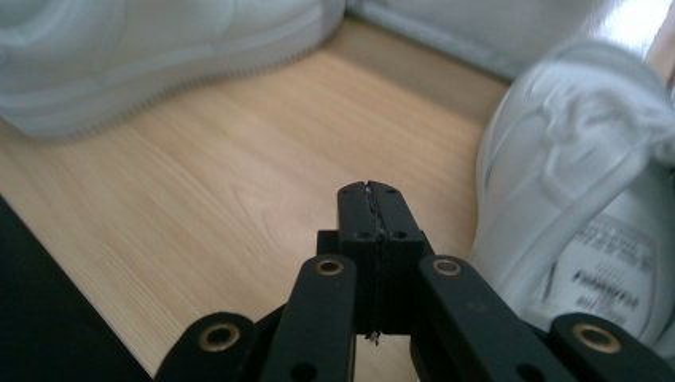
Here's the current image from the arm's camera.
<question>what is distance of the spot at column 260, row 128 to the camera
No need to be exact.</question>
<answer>The depth is 256 mm.</answer>
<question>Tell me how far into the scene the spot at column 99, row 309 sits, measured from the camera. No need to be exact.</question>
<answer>Roughly 187 mm from the viewpoint.</answer>
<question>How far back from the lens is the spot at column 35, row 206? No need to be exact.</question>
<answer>It's 225 mm away.</answer>
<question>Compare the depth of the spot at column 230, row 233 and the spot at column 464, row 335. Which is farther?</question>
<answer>Farther: the spot at column 230, row 233</answer>
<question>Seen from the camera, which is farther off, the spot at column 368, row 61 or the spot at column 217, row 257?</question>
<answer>Farther: the spot at column 368, row 61</answer>
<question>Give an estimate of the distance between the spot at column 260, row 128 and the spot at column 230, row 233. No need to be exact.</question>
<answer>It comes to 86 mm.</answer>
